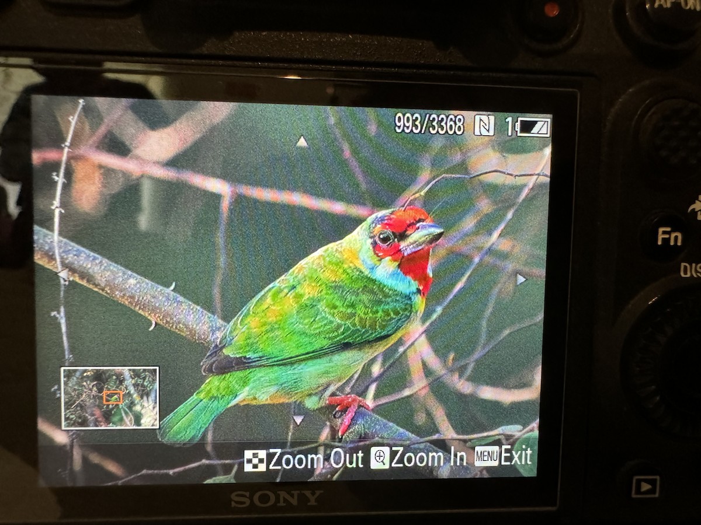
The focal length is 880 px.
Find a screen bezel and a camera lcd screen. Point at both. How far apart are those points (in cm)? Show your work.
Screen bezel: pixel (551, 325), depth ≈ 10.7 cm
Camera lcd screen: pixel (288, 293), depth ≈ 10.5 cm
Offset across the image ≈ 3.2 cm
Depth offset = 10.7 − 10.5 = 0.2 cm
Straight-line distance = √(offset across the image² + depth offset²) = √(3.2² + 0.2²) = 3.2 cm
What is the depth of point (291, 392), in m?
0.106
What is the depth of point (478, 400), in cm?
10.7
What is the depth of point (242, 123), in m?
0.102
